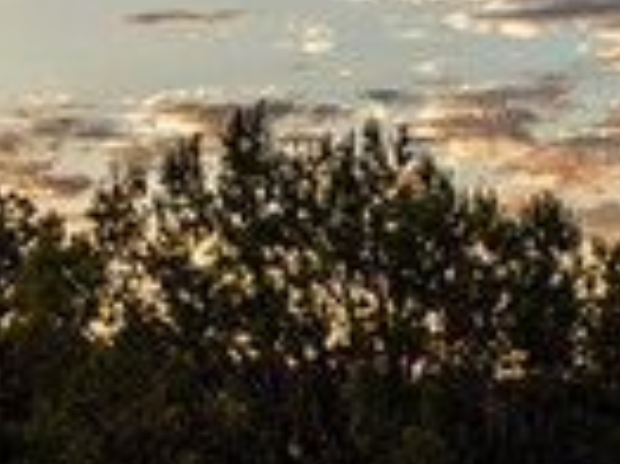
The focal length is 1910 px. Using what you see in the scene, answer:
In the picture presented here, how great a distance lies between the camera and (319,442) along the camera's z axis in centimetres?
1996

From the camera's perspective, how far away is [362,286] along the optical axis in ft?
66.2

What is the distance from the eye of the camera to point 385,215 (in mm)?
20055

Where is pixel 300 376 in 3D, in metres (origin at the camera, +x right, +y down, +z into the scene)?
(-0.15, 1.46, 20.07)

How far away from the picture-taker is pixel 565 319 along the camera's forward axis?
791 inches

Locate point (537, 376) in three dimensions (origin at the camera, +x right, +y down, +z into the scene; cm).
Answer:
(203, 139, 1969)

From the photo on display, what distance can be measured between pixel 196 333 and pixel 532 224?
11.3ft

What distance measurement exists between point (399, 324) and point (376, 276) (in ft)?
1.83

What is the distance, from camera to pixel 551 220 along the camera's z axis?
20359mm

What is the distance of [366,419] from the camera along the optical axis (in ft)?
64.4

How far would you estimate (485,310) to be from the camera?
20119 mm

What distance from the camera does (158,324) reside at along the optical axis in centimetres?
2022

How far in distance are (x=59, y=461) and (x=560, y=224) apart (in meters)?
5.48

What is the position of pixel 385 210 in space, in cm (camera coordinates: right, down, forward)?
(66, -21, 2006)

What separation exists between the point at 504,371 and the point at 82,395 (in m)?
4.08

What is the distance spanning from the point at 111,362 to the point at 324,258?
238 cm

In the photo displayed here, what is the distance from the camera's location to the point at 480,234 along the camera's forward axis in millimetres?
20157
